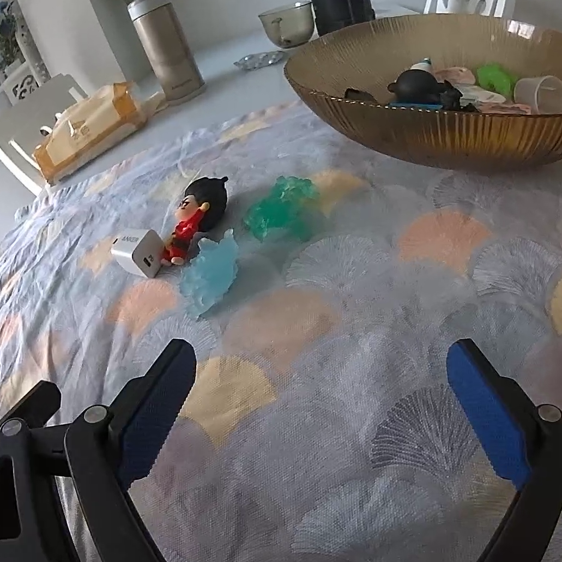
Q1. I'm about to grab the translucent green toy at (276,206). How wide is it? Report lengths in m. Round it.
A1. 0.04 m

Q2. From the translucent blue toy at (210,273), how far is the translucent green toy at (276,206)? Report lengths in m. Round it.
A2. 0.06 m

